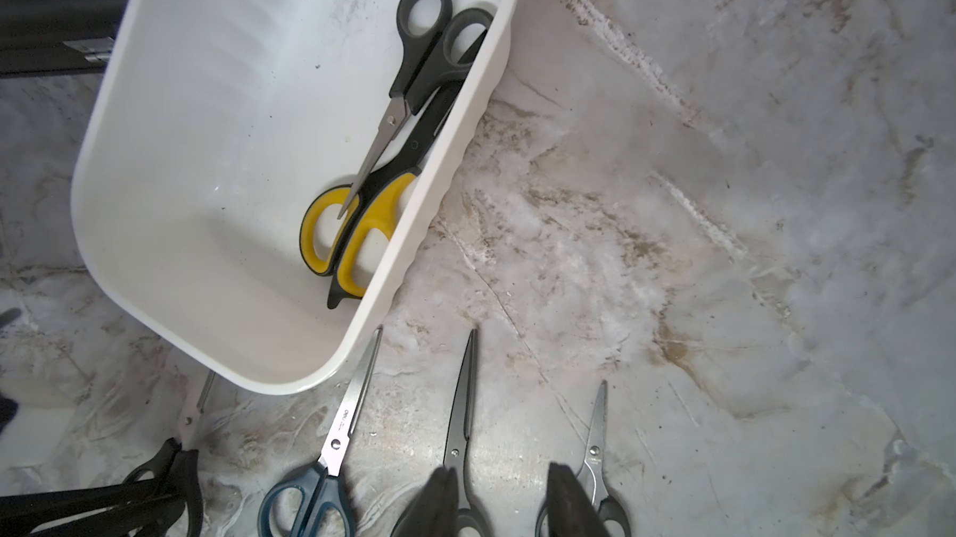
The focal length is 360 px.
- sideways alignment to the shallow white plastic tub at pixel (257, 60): Left by 155mm
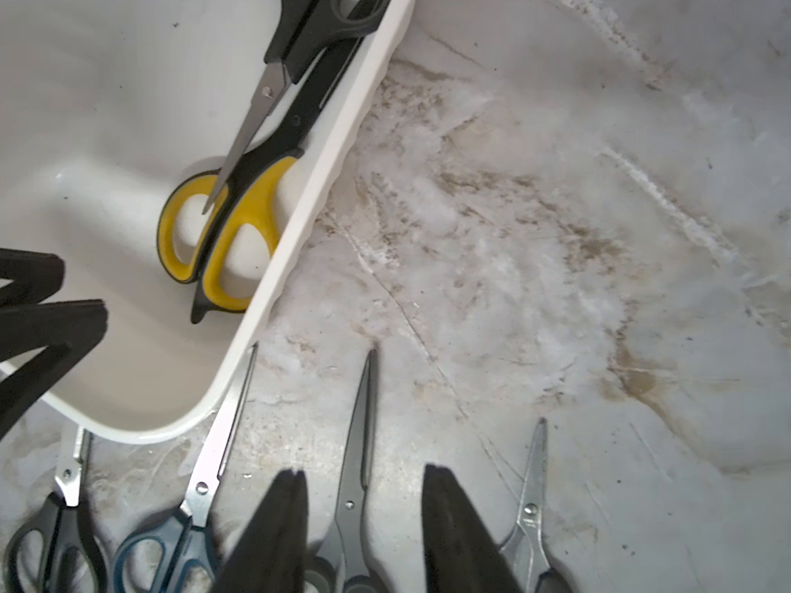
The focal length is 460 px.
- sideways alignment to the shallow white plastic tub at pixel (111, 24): Left by 132mm
